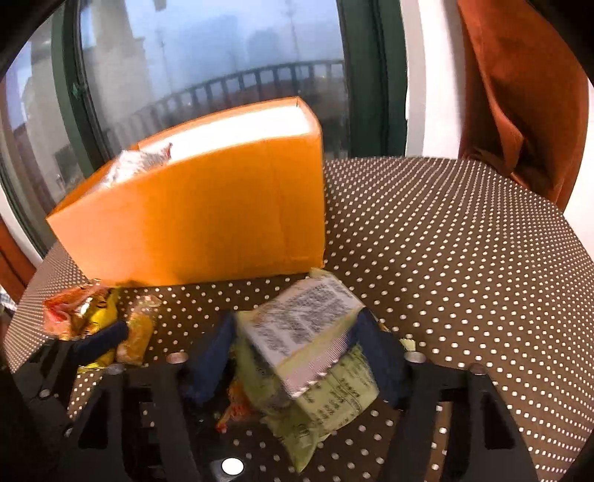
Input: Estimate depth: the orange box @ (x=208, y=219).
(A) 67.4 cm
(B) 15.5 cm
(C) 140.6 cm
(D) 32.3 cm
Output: (B) 15.5 cm
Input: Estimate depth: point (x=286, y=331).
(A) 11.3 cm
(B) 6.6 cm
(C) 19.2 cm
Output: (A) 11.3 cm
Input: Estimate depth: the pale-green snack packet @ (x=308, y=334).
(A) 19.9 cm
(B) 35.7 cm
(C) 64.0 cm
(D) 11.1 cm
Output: (D) 11.1 cm
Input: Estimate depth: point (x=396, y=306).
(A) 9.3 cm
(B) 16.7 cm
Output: (B) 16.7 cm
